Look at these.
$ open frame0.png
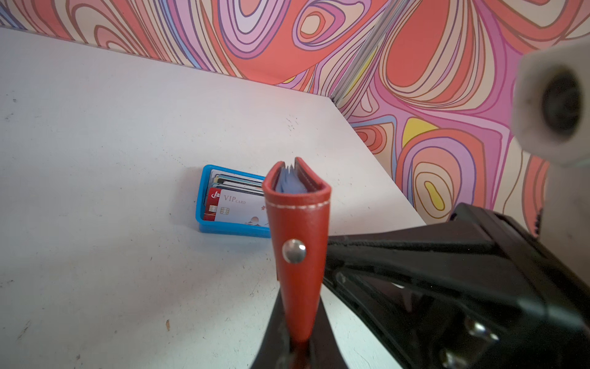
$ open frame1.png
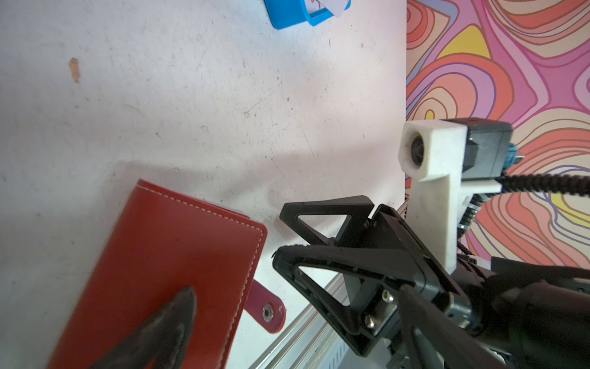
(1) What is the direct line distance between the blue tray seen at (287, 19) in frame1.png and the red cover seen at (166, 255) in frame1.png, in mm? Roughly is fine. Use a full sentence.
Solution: The distance separating the blue tray seen at (287, 19) in frame1.png and the red cover seen at (166, 255) in frame1.png is roughly 180 mm.
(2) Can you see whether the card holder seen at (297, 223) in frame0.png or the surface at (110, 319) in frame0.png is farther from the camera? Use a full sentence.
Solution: Checking the card holder seen at (297, 223) in frame0.png against the surface at (110, 319) in frame0.png, the farther from the camera turns out to be the surface at (110, 319) in frame0.png.
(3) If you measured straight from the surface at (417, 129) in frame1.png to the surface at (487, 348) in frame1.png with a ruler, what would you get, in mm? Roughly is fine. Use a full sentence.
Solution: The straight-line distance between the surface at (417, 129) in frame1.png and the surface at (487, 348) in frame1.png is 158 mm.
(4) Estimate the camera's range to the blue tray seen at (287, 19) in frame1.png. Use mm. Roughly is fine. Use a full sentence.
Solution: Seen from the camera, the blue tray seen at (287, 19) in frame1.png lies at a depth of 168 mm.
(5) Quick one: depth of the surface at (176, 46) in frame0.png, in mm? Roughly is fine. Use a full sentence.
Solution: The z-distance from the camera to the surface at (176, 46) in frame0.png is 490 mm.
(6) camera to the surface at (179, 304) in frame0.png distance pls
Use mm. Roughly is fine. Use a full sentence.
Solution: The surface at (179, 304) in frame0.png has a depth from the camera of 232 mm.
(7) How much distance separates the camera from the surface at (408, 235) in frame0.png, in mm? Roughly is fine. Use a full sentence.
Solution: The surface at (408, 235) in frame0.png is at a depth of 99 mm.
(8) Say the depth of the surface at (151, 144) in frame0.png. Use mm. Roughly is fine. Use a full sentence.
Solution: In camera coordinates, the surface at (151, 144) in frame0.png has a depth of 331 mm.
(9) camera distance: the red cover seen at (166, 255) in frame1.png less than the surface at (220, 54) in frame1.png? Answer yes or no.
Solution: Yes.
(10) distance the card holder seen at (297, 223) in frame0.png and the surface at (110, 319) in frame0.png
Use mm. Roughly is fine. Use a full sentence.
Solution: The distance separating the card holder seen at (297, 223) in frame0.png and the surface at (110, 319) in frame0.png is roughly 257 mm.
